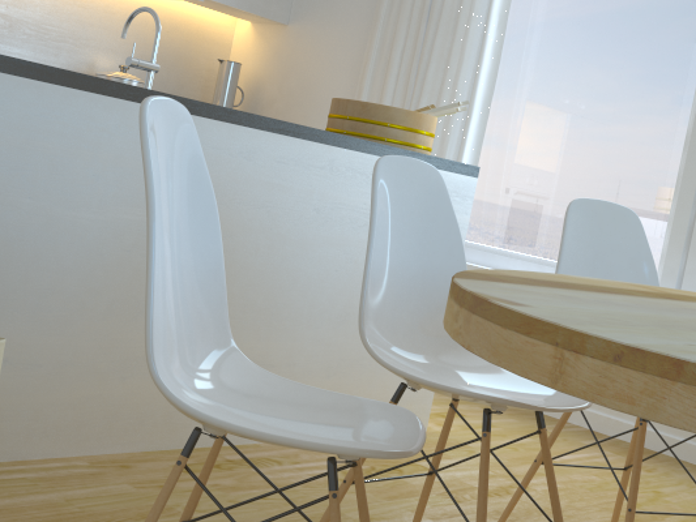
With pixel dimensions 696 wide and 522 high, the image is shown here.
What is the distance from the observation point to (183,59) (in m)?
6.07

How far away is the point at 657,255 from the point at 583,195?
42cm

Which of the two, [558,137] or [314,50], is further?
[314,50]

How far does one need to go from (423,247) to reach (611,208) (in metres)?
0.79

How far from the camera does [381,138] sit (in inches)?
152

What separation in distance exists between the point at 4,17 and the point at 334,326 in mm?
2553

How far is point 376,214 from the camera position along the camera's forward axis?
8.04 ft

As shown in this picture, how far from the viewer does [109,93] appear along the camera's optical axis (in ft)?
9.06

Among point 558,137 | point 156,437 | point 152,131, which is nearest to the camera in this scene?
point 152,131

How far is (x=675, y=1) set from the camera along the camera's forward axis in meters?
4.87

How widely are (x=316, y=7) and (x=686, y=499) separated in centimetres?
316

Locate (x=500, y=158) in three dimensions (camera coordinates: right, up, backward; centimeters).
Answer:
(69, 47, -534)

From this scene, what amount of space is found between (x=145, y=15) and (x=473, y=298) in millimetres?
4741

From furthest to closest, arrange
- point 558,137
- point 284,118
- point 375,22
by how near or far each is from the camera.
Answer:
point 284,118 > point 375,22 > point 558,137

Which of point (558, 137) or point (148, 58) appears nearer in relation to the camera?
point (558, 137)

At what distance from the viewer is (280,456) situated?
337 centimetres

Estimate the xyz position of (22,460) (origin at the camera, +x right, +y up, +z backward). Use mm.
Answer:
(-791, -485, -2791)

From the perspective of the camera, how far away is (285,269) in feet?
11.1

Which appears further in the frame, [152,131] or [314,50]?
[314,50]

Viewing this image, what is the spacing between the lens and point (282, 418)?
1.81m

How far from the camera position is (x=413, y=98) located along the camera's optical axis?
540 centimetres

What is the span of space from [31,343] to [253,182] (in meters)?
0.81

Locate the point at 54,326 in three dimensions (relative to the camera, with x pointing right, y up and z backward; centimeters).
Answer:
(-71, -16, -278)
